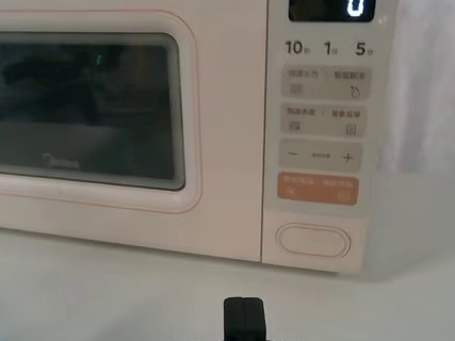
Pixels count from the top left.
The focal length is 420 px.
the button near <314, 240> overall length (cm) = 6
